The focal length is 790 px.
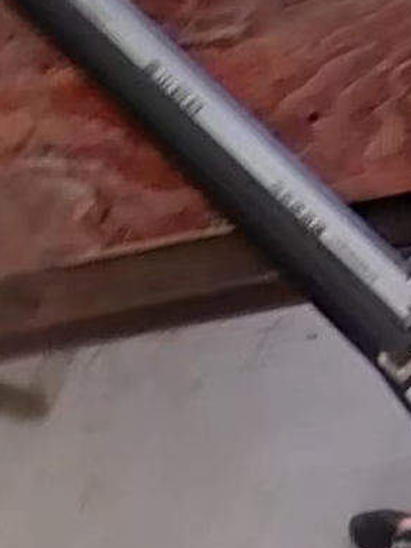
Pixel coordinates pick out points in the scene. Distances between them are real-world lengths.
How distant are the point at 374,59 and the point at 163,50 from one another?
8.28 inches

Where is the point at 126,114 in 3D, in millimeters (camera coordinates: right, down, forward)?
(-78, -157, 776)

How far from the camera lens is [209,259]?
0.762 metres

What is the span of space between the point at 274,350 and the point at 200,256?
737mm

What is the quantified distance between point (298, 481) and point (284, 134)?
809mm

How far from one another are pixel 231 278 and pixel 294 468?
73.7 cm

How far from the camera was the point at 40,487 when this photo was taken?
1.454 m

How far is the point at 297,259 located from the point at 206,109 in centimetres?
16.0

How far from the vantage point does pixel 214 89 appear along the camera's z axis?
0.696 metres

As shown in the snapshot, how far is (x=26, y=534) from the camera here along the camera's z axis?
1442 millimetres

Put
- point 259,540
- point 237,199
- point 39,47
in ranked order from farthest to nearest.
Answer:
point 259,540 → point 39,47 → point 237,199

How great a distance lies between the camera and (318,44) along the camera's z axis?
2.563 ft

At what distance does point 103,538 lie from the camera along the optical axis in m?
1.452

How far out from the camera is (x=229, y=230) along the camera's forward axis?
0.757 meters

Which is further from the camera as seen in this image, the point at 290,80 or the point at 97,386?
the point at 97,386

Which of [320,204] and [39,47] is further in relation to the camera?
[39,47]

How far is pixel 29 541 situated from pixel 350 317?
95.8 centimetres

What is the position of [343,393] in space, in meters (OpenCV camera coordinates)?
(0.248, 0.213, 1.436)

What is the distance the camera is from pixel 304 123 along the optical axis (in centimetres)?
75.8

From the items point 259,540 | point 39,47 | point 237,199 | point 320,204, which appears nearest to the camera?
point 320,204

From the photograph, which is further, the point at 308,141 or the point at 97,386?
the point at 97,386

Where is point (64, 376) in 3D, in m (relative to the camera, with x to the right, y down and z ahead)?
(-0.250, 0.181, 1.429)

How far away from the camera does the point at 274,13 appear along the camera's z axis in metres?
0.799
